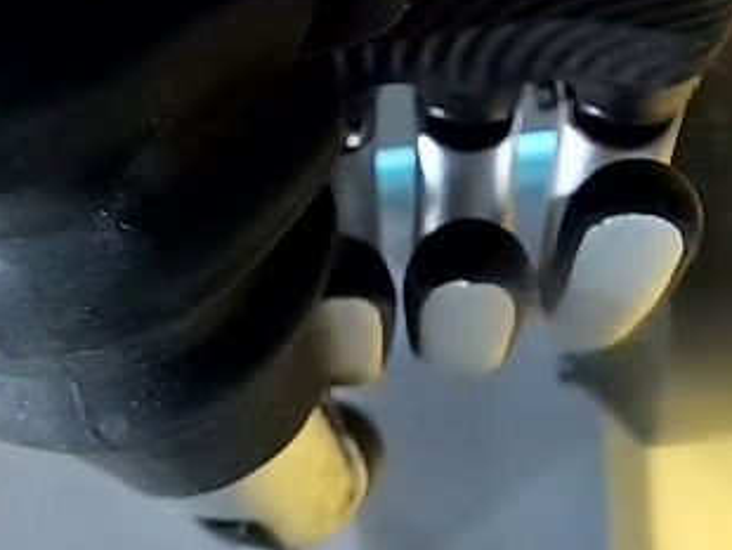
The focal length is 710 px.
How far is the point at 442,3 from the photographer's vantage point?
0.085 meters

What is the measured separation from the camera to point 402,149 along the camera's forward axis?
0.134m

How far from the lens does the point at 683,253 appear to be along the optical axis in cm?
12.3

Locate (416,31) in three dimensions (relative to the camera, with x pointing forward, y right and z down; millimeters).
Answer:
(91, 6, -29)

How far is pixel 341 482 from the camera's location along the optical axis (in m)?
0.118

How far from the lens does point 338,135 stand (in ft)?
0.247

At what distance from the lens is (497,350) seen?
0.137m

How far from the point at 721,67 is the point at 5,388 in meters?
0.234

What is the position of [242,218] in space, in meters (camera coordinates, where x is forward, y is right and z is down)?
(0.061, -0.010, -0.005)

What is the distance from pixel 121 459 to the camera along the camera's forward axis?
3.24 inches

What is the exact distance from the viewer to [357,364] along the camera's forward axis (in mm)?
124

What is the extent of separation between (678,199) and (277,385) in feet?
0.242

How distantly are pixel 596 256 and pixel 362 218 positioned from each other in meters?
0.041

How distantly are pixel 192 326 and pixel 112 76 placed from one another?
26mm

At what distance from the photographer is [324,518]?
0.385 ft

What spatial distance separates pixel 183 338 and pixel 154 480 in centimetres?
2.9

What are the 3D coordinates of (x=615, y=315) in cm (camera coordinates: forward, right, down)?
(12.8, 4.4, 0.7)

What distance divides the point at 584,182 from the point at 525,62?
0.115 feet
